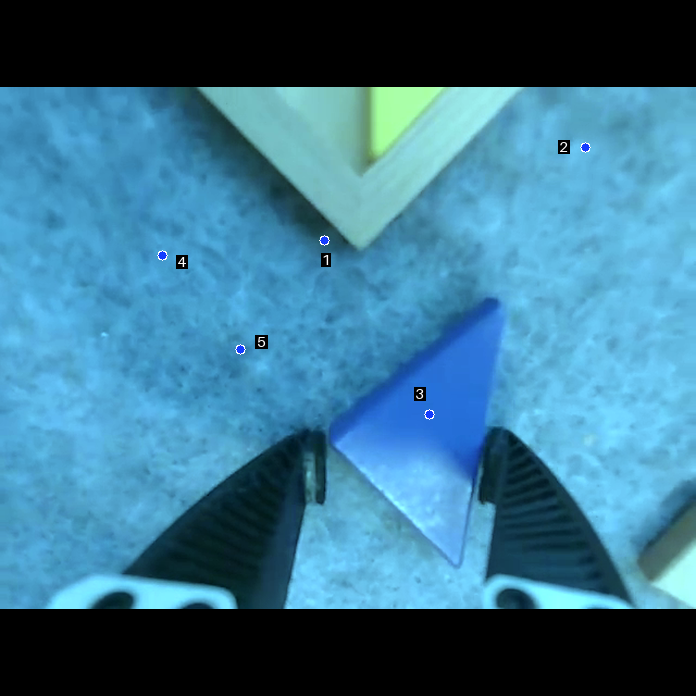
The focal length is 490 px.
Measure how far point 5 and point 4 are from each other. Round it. They're about 1 inch apart.
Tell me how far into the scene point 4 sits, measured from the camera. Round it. Its depth is about 4 inches.
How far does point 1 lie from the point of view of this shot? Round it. 4 inches, roughly.
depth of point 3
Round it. Approximately 4 inches.
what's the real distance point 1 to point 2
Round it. approx 2 inches
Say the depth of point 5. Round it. I'd say 4 inches.
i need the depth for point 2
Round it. That's 4 inches.
